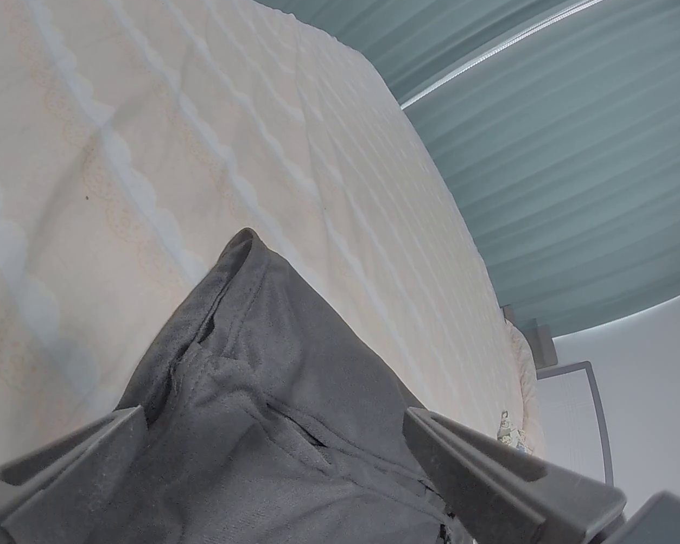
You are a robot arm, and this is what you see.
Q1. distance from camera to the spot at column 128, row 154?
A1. Approx. 12.5 centimeters

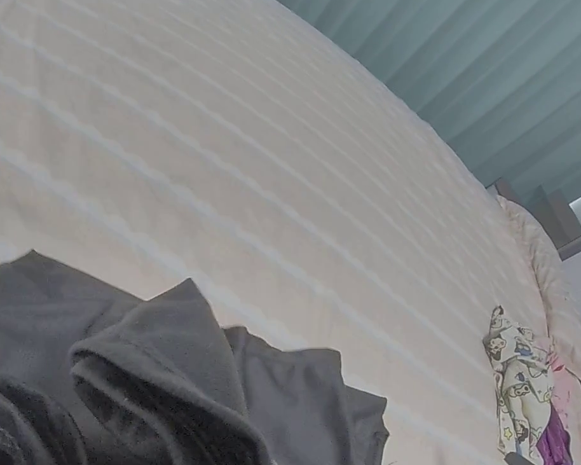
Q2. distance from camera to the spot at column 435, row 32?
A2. Approx. 129.1 centimeters

